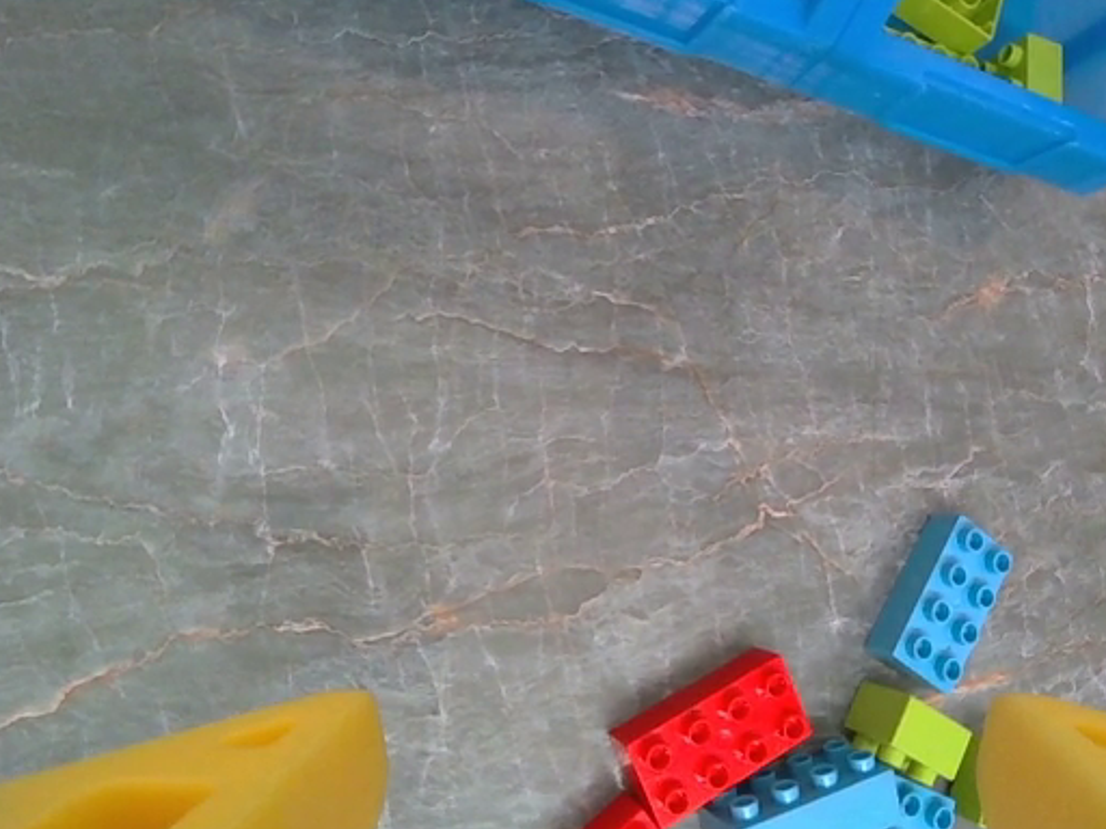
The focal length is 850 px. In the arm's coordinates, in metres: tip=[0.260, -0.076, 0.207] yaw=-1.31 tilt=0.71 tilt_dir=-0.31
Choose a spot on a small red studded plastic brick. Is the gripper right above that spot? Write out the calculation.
Small red studded plastic brick: pixel (735, 719)
Where the gripper would land: (424, 601)
Gap right in the picture: about 0.100 m
Gap up in the picture: about -0.042 m
Picture right, in the arm's axes = (cos(yaw), sin(yaw)) = (cos(-1.31), sin(-1.31)) = (0.258, -0.966)
Picture up, in the arm's axes = (-sin(yaw), cos(yaw)) = (0.966, 0.258)
Move = gap right * picture right + gap up * picture up = 0.100 * (0.258, -0.966) + (-0.042) * (0.966, 0.258) = (-0.015, -0.107) m
New position = tip + move = (0.260, -0.076) + (-0.015, -0.107) = (0.245, -0.183) m
Length of the move = sqrt((-0.015)^2 + (-0.107)^2) = 0.108 m
Lined up (within 0.02 m)? 0.108 >= 0.02, so no
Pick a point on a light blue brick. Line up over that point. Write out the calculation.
Light blue brick: pixel (947, 590)
Where the gripper would land: (424, 601)
Gap right in the picture: about 0.195 m
Gap up in the picture: about -0.002 m
Picture right, in the arm's axes = (cos(yaw), sin(yaw)) = (cos(-1.31), sin(-1.31)) = (0.258, -0.966)
Picture up, in the arm's axes = (-sin(yaw), cos(yaw)) = (0.966, 0.258)
Move = gap right * picture right + gap up * picture up = 0.195 * (0.258, -0.966) + (-0.002) * (0.966, 0.258) = (0.048, -0.189) m
New position = tip + move = (0.260, -0.076) + (0.048, -0.189) = (0.308, -0.265) m
Length of the move = sqrt(0.048^2 + (-0.189)^2) = 0.195 m
Lined up before the move (within 0.02 m)? 0.195 >= 0.02, so no
